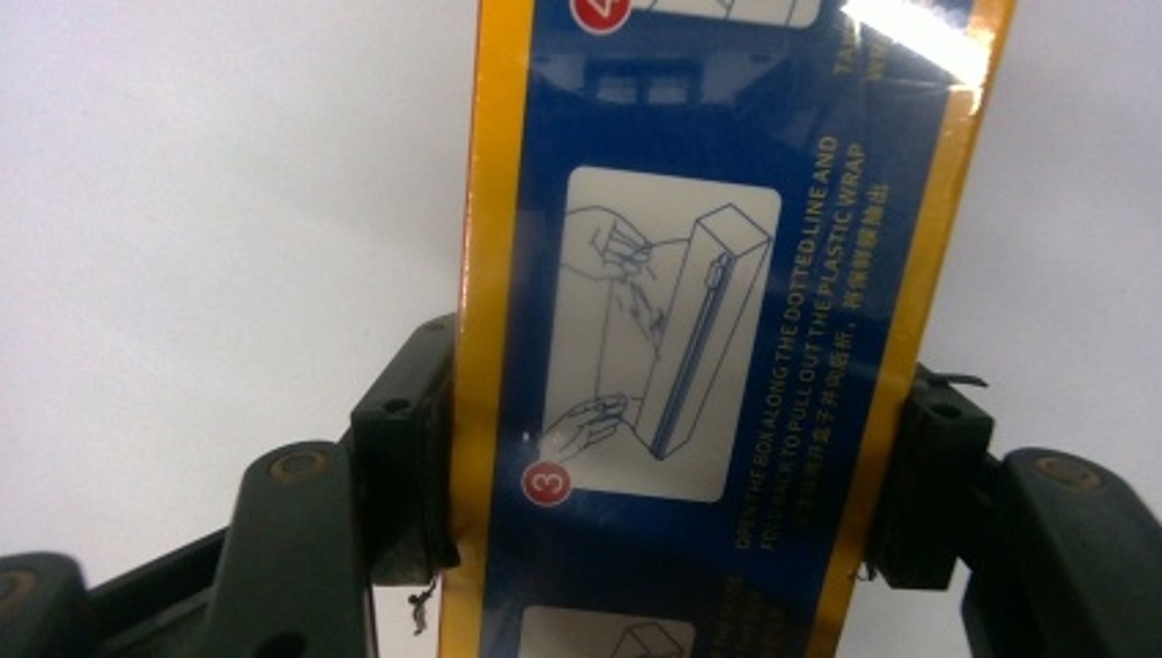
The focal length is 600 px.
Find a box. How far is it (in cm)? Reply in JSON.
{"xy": [713, 206], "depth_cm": 6.6}
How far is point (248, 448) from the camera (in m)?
0.136
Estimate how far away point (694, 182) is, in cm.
6.5
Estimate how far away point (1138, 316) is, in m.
0.115
